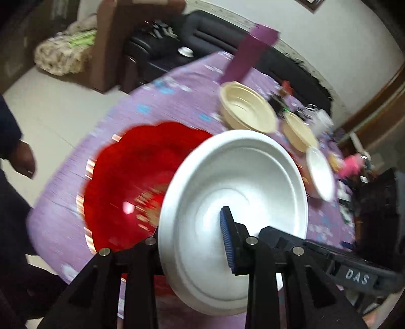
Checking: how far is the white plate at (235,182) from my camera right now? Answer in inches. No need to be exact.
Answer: around 5 in
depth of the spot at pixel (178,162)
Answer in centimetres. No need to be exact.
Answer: around 22 cm
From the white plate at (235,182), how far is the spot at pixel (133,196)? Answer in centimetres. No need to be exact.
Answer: around 12 cm
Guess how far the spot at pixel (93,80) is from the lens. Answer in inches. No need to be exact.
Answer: around 38 in
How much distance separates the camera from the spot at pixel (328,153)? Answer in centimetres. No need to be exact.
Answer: around 54 cm
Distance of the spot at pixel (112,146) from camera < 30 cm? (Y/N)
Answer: Y
